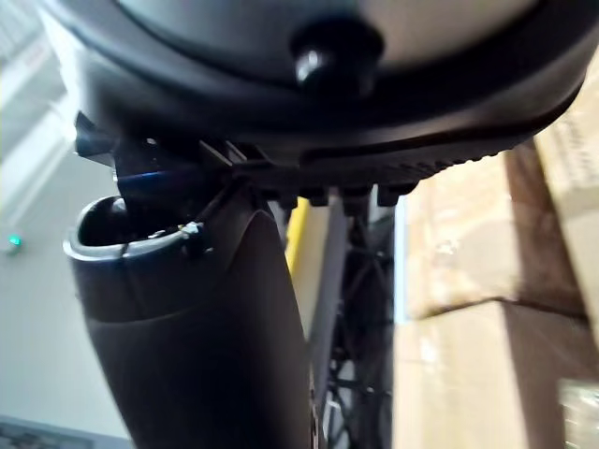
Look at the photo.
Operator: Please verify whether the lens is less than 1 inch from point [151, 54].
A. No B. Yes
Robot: A
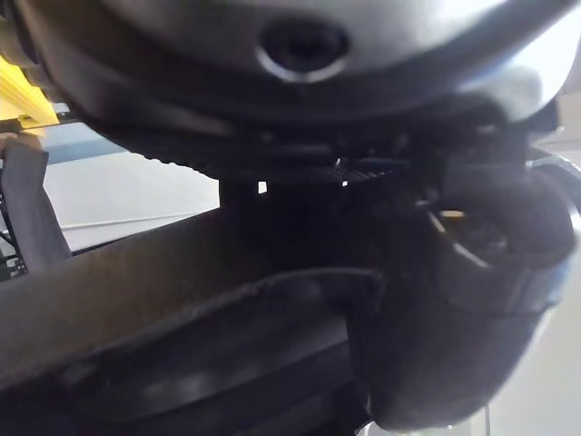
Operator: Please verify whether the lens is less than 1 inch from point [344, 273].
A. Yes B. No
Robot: B
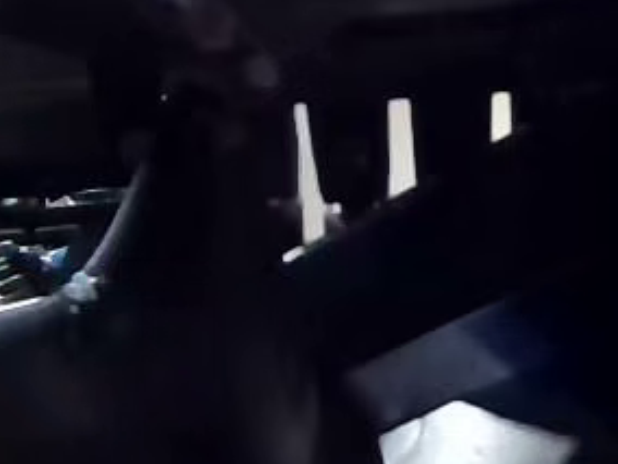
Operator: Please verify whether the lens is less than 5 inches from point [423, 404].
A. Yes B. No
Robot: A
